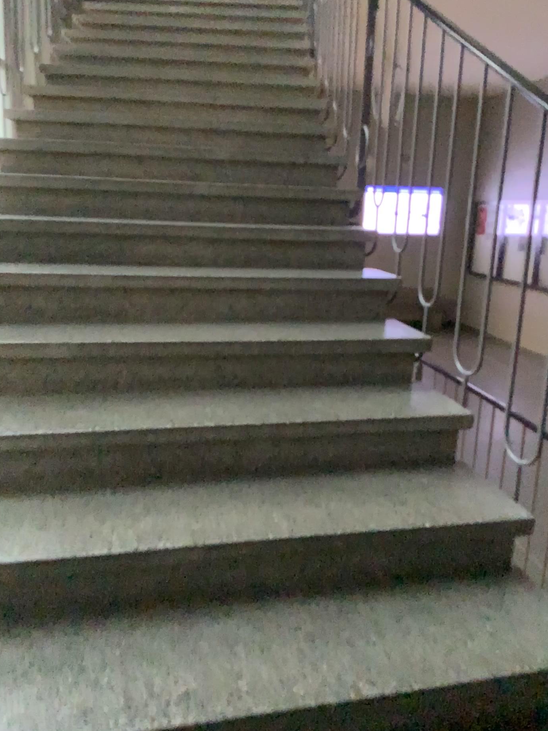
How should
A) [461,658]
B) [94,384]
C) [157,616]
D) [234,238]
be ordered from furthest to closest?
[234,238] → [94,384] → [157,616] → [461,658]

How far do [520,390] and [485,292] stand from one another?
32 centimetres

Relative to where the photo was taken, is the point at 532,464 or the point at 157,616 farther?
the point at 532,464

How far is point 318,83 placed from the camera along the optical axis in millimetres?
3495

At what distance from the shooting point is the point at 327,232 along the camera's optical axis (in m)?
2.53

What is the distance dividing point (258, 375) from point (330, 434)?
1.12 feet

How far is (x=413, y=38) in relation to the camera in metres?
2.37

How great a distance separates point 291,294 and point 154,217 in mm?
718

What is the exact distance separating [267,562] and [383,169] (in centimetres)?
171

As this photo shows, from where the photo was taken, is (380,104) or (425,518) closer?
(425,518)

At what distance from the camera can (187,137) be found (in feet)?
9.91

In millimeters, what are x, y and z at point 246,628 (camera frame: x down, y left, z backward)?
(552, 57, -1324)

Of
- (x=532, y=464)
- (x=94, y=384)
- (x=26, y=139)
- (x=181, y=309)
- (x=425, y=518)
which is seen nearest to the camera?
(x=425, y=518)

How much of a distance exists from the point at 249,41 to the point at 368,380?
10.2 ft

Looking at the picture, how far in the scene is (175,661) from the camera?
1.22m

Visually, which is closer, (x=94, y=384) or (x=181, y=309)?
(x=94, y=384)

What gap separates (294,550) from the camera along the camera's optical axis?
4.62 feet

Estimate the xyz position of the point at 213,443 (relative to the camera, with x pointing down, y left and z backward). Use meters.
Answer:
(0.20, 0.16, -1.63)

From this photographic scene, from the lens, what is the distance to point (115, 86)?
134 inches

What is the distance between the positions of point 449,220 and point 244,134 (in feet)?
5.21

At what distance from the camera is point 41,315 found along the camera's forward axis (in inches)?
80.8

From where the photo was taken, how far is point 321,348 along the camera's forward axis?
1945 mm

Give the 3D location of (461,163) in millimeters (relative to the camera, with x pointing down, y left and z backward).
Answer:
(-596, -553, -1832)
